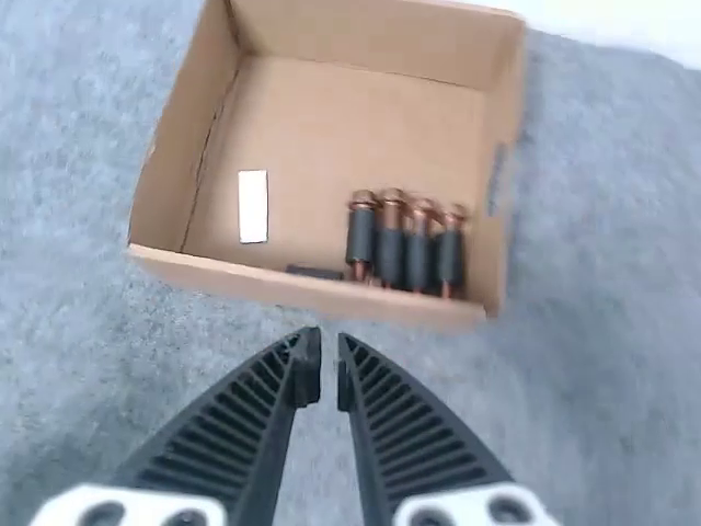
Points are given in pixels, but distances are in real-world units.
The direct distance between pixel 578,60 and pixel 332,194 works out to 21.4 cm.
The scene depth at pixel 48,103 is 34.4 cm.
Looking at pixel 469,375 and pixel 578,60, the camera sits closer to pixel 469,375.
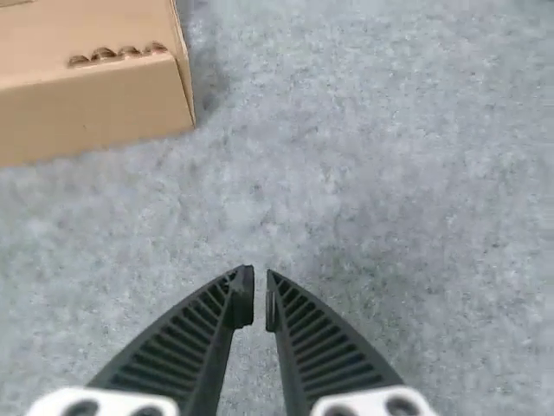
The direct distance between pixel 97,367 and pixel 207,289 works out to 13.5 cm.
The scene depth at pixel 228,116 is 29.1 cm.
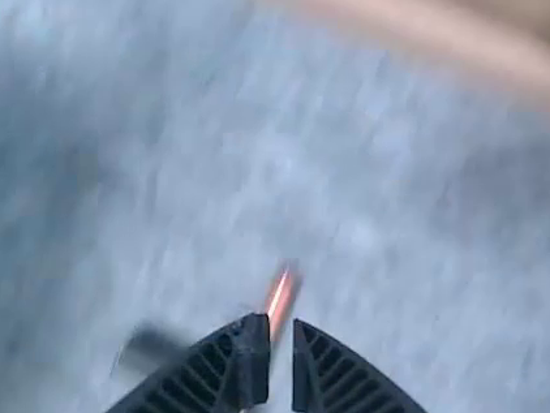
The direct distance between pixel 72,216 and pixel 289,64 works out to 10.1 cm.
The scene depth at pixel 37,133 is 22.6 cm.
